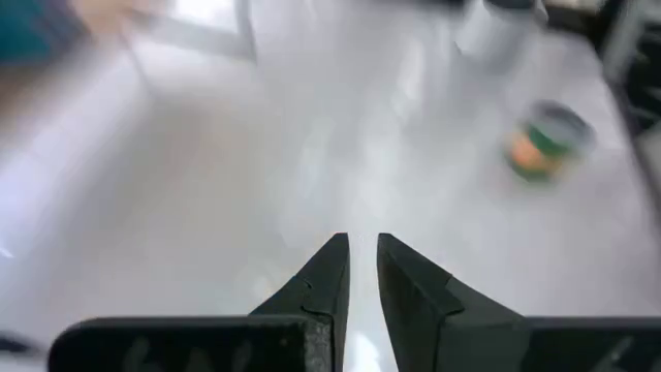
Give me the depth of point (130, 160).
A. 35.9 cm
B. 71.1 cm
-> A.
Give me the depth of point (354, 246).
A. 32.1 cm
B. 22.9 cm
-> A.
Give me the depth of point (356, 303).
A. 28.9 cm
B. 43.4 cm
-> A.
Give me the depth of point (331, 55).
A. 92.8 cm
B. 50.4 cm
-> B.
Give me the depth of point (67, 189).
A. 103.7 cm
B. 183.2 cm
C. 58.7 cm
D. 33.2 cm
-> D.
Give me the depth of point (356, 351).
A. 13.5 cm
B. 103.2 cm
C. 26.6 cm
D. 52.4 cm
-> C.
